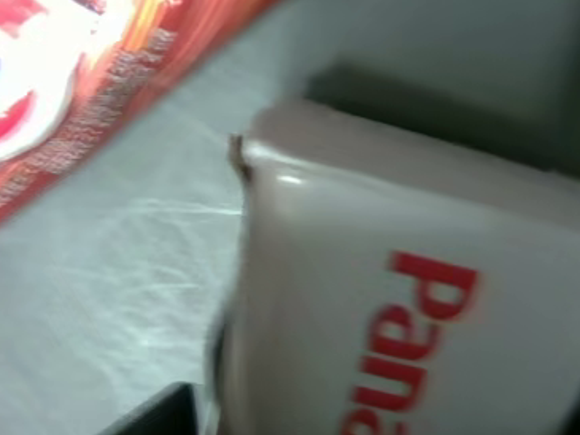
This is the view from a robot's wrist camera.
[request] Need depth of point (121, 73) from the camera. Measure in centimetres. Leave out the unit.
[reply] 7
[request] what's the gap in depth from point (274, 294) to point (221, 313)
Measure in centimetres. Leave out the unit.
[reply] 3
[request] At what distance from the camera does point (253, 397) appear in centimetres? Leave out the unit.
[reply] 7
